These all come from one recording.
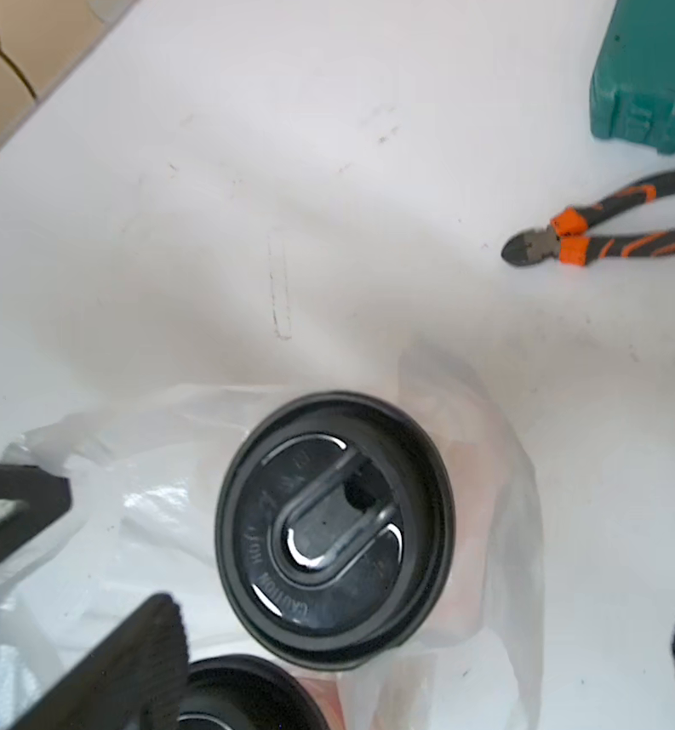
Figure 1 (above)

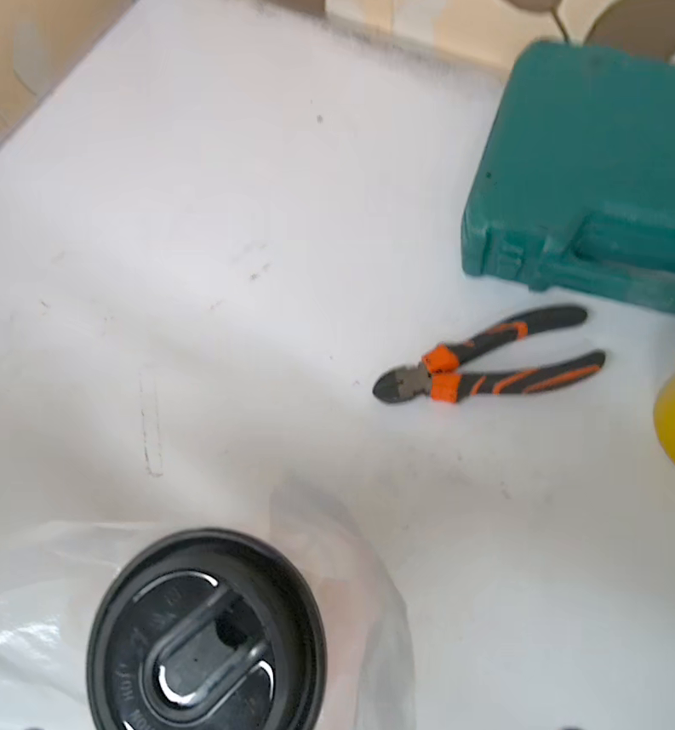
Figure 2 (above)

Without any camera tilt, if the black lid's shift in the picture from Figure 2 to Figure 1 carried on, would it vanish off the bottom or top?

top

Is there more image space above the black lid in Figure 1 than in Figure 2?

no

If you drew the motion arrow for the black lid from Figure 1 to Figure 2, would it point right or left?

left

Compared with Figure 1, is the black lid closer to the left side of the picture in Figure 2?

yes

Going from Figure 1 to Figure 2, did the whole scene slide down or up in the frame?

down

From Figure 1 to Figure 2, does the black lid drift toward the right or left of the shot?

left

